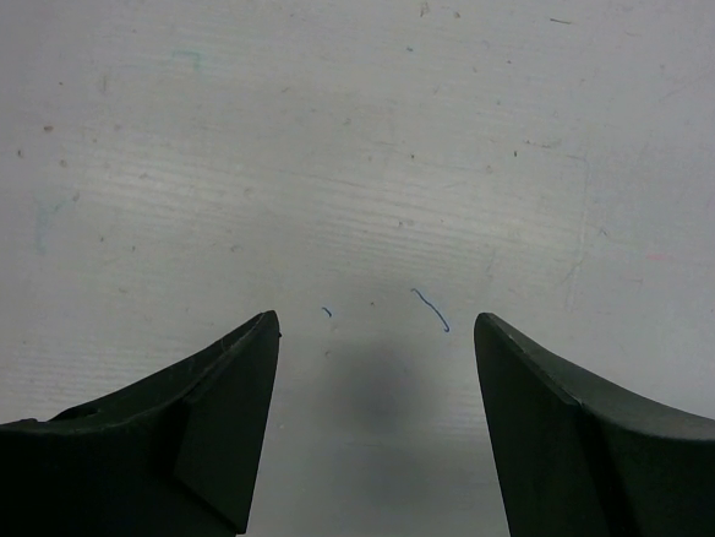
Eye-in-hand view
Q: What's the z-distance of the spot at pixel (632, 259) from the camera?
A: 208 mm
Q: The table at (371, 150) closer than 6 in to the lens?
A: no
